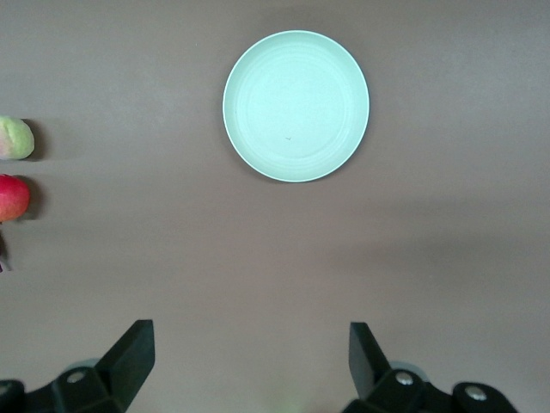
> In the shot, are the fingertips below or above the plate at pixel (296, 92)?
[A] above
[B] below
B
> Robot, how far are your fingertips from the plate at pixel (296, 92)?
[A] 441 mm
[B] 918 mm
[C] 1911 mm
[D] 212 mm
A
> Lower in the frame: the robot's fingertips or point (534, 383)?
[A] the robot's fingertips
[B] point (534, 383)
B
